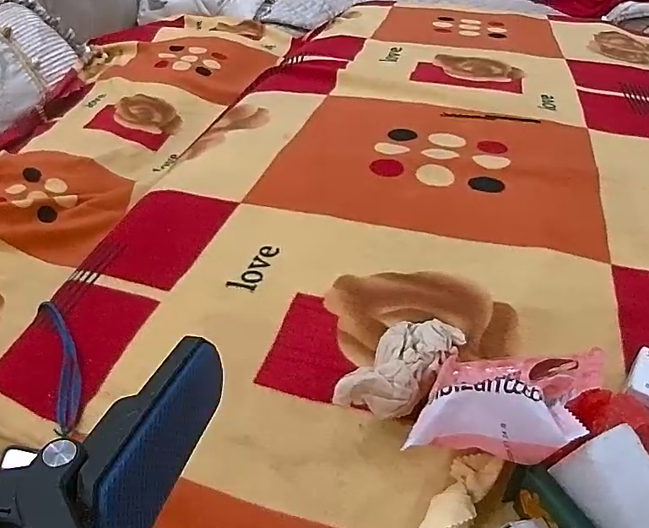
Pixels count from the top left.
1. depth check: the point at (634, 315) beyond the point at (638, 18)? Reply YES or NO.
NO.
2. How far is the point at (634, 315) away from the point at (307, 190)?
Approximately 31.4 cm.
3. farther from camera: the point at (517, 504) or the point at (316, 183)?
The point at (316, 183).
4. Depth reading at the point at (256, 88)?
Approximately 72.1 cm.
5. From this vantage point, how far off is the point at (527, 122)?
Approximately 57.7 cm.
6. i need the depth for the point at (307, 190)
Approximately 49.9 cm.
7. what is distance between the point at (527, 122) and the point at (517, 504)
Approximately 47.2 cm.
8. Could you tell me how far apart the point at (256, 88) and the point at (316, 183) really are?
Approximately 29.1 cm.
